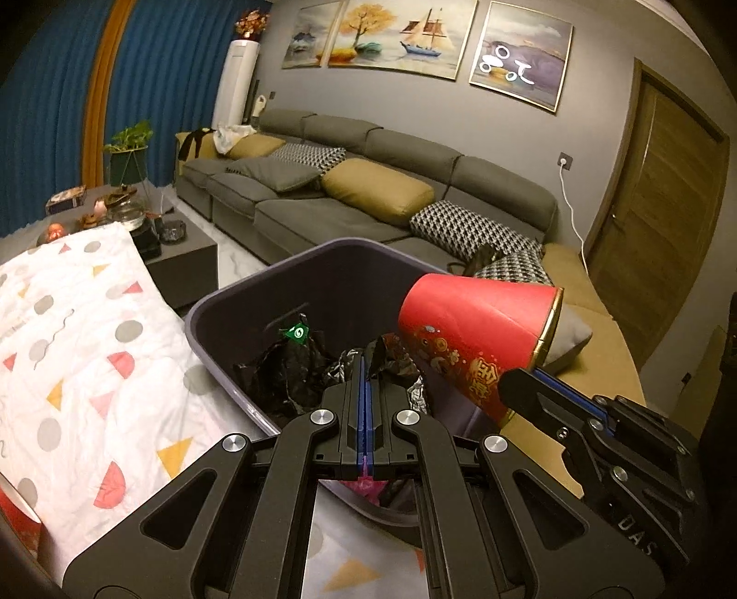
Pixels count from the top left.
Prompt: Estimate, in the real 3D scene, the distance from the surface at x=290, y=212 to the surface at x=225, y=421. In cm, please.
Response: 125.3

Prompt: Which is nearest the camera out of the surface at x=586, y=428 and the surface at x=225, y=421?
Response: surface at x=586, y=428

Prompt: What depth does the camera see the surface at x=572, y=257 at in cm?
Response: 116.2

Prompt: Checking: how far is the surface at x=290, y=212 from my camera right now in cm?
Response: 129.3

Prompt: If I drew a straight line from the surface at x=269, y=177 to the surface at x=565, y=258, how long would it be in cm?
Response: 171.8

Prompt: Which is nearer to us in this shot, the surface at x=392, y=157 or the surface at x=565, y=258?
Response: surface at x=565, y=258

Prompt: Where along the depth axis is the surface at x=269, y=177, counting from the camera in cm?
Response: 154.8

